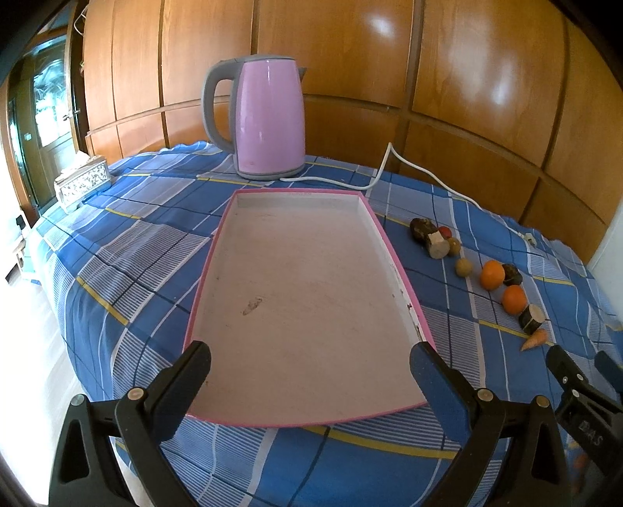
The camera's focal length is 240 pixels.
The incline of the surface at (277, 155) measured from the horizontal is 83°.
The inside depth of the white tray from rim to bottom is 0.9 in.
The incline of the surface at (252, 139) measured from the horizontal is 87°.
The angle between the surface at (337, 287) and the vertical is 89°.
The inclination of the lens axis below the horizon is 40°.
